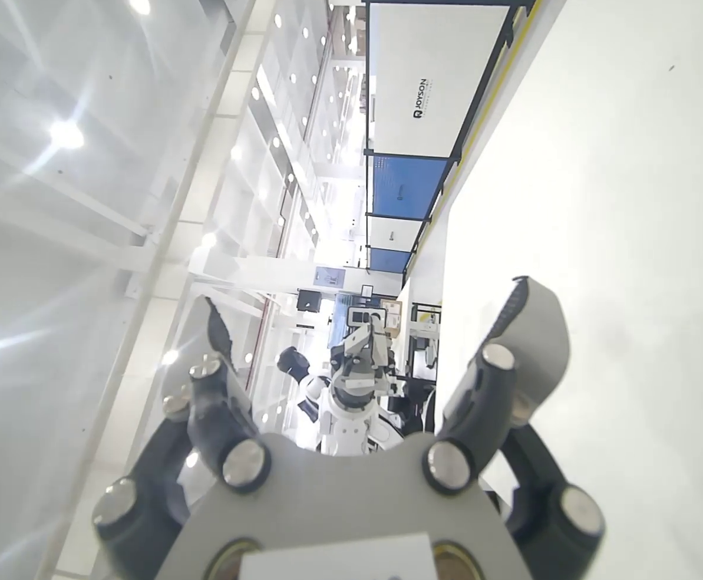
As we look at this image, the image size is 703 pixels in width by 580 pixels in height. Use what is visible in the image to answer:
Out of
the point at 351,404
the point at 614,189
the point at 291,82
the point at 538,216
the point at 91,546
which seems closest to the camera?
the point at 614,189

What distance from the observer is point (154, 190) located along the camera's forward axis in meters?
5.59

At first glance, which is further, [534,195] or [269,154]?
[269,154]

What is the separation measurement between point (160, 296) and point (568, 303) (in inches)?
278.98

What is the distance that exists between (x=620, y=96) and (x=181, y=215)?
24.256 ft

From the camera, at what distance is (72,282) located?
14.720 ft

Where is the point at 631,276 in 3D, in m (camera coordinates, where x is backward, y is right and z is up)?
(-0.190, 0.206, 0.010)

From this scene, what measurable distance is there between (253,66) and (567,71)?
29.386 ft

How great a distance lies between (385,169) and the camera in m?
3.20

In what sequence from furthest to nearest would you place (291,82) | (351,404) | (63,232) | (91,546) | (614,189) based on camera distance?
(291,82)
(91,546)
(63,232)
(351,404)
(614,189)

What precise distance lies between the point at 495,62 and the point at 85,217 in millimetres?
6197

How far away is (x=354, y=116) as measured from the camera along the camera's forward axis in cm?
700.4

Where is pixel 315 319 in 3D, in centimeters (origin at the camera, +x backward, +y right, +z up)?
(-650.5, -82.2, -72.8)

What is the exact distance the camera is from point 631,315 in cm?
18.7

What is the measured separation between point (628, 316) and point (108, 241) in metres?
6.73

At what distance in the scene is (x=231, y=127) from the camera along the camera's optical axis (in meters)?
6.48

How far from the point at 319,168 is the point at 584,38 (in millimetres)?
7209

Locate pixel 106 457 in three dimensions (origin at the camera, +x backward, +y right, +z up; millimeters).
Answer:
(-5243, -4809, -3287)

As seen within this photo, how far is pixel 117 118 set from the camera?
467.6 cm

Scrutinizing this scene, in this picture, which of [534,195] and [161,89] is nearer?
[534,195]

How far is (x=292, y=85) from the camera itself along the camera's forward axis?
7.24m

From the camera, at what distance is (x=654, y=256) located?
6.87 inches

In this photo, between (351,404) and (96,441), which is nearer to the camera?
(351,404)
